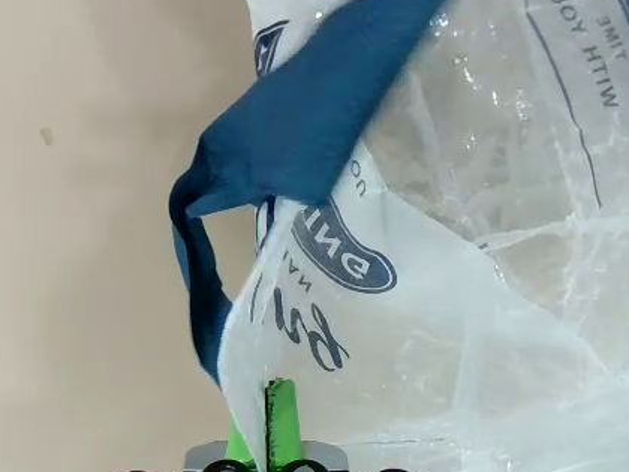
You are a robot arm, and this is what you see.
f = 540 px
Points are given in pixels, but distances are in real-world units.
**Question:** Can you estimate how far point column 6, row 336 is from point column 402, row 171?
**Answer:** Approximately 11.7 inches.

**Question:** Can you estimate how far point column 77, row 280 is from point column 105, row 234?
**Answer:** Approximately 1.6 inches.

**Question:** Can you estimate how far point column 117, row 435 is from point column 39, row 153?
**Answer:** Approximately 8.3 inches.

**Question:** Guess how far point column 105, row 234 is from the lens.
**Answer:** Approximately 13.4 inches.

**Question:** What's the distance to point column 402, row 171 from the camera position?
**Answer:** Approximately 12.6 inches.

